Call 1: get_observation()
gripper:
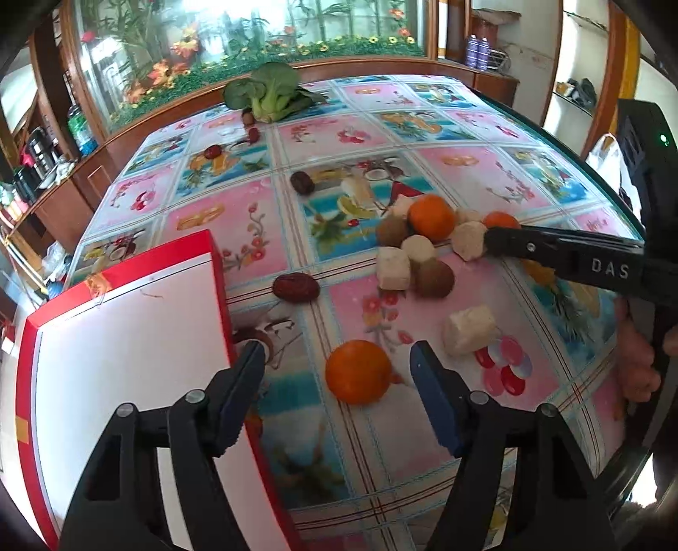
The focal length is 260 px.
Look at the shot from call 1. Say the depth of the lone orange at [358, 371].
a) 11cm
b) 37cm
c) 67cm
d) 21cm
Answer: a)
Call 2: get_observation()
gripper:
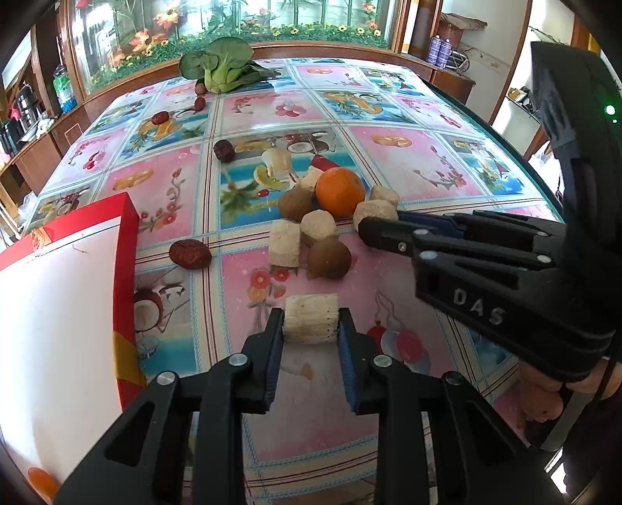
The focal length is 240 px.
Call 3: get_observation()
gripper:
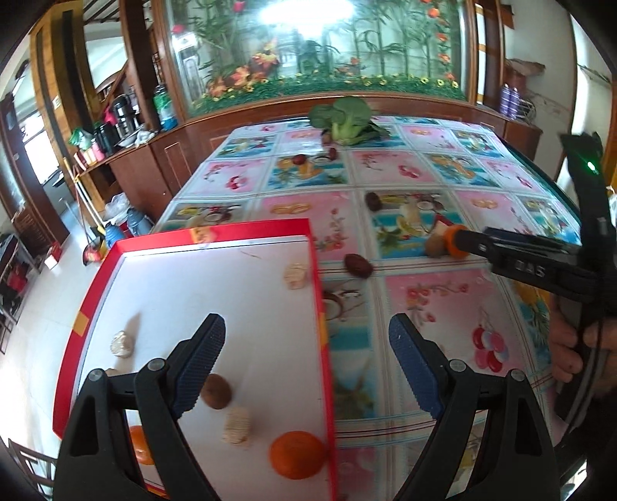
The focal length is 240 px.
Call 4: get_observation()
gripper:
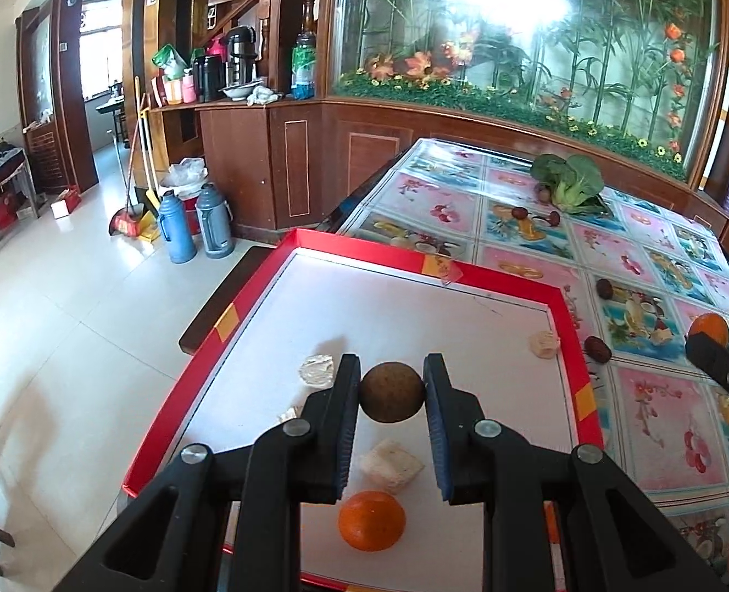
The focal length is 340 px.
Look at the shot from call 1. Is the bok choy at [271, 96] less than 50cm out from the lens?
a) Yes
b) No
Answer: a)
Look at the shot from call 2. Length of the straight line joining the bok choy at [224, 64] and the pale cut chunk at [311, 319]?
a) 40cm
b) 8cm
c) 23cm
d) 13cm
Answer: a)
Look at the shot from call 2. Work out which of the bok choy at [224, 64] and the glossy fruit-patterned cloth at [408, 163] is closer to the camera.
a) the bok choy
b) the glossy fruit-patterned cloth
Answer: b)
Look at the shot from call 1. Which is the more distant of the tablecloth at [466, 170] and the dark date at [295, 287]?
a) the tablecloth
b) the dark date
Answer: a)
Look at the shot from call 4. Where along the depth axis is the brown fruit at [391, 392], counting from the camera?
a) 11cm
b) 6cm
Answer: a)
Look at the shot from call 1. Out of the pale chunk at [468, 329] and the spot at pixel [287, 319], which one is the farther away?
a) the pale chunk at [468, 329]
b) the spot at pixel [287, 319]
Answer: b)
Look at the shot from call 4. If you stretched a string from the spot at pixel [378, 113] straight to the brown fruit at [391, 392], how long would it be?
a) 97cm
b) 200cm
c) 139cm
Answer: c)
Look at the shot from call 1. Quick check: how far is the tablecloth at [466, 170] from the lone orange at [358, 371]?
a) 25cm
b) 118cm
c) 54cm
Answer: a)
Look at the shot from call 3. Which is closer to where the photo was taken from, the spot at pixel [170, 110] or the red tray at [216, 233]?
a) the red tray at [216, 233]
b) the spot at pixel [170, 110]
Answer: a)
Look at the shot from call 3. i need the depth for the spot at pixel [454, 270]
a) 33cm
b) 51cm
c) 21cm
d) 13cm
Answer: c)
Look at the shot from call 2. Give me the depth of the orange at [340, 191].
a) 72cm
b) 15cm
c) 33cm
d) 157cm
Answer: b)
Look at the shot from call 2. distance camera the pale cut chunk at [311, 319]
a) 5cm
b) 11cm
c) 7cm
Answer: b)
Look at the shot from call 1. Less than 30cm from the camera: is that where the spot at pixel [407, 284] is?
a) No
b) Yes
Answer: b)
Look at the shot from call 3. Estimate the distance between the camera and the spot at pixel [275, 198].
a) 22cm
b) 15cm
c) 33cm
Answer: c)
